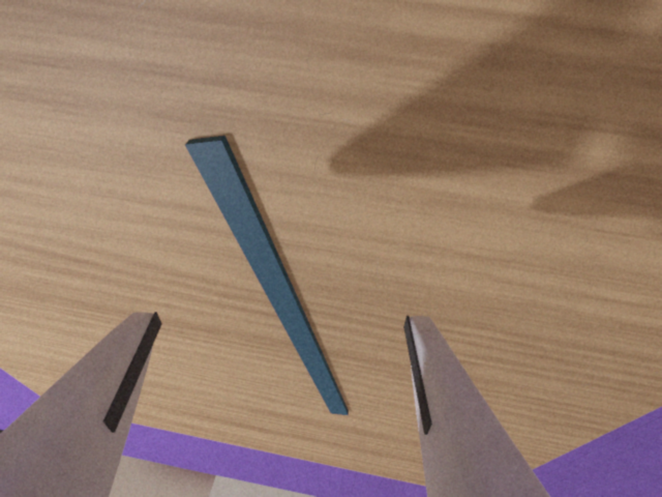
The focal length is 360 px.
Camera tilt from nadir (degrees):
48
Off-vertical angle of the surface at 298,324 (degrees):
90
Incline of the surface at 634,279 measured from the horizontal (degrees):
0
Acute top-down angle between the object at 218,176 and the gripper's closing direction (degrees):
76
